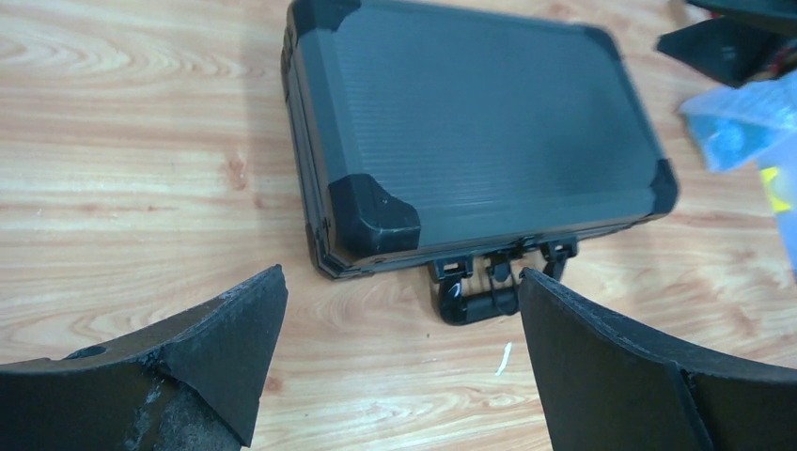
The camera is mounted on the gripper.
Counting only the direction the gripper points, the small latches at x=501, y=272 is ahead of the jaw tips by 12.2 cm.
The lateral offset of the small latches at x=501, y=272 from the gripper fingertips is 8.8 cm right.
